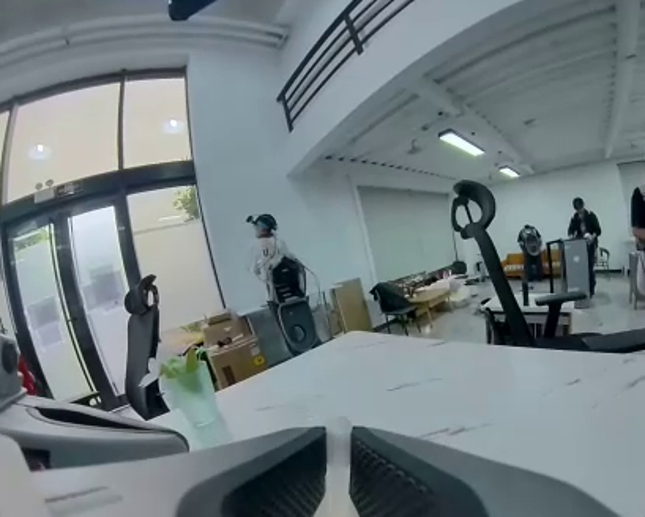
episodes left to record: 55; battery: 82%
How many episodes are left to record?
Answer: There are 55 episodes left to record.
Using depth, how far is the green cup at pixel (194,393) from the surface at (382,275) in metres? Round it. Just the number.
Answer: 4.0
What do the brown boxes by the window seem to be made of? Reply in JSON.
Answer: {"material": "cardboard"}
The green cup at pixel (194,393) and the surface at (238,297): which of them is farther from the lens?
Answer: surface at (238,297)
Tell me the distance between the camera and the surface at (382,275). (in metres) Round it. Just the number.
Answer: 4.1
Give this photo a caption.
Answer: A gripper hovers by a white marbled table in a bright, high-ceilinged workspace.
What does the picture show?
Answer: It shows a large white room seen past gripper jaws, with a pale tabletop, office chairs, tall windows and several people in the background.
